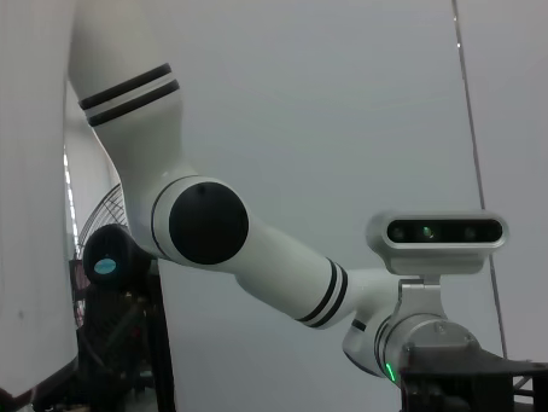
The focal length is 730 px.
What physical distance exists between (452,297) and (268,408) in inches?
9.91

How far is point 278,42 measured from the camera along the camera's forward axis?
0.86 m

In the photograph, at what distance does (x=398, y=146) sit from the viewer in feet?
2.74

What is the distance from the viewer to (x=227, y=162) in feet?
2.85

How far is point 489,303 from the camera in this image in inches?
32.35

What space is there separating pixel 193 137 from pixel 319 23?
198 millimetres

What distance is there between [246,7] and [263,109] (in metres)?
0.12

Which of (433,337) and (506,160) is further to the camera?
(506,160)

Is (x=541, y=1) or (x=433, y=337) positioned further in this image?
(x=541, y=1)

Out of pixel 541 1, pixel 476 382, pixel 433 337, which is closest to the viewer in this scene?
pixel 476 382

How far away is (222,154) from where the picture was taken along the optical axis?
2.853 feet

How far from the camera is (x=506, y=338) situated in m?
0.81

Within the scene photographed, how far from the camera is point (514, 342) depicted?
81.7cm

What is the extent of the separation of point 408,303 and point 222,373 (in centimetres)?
39.2

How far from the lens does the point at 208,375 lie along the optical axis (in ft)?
2.86

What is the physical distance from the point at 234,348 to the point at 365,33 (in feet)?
1.30

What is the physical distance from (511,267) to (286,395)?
299 millimetres

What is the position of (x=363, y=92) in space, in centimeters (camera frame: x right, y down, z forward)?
(10.4, -13.1, 84.2)

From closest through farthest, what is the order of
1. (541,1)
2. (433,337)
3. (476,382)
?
(476,382) → (433,337) → (541,1)

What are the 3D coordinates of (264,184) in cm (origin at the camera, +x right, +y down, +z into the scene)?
(-1.1, -2.6, 86.3)

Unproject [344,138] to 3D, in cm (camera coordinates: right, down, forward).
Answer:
(8.2, -7.9, 84.7)

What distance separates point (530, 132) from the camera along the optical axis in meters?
0.81

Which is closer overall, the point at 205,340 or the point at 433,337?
the point at 433,337
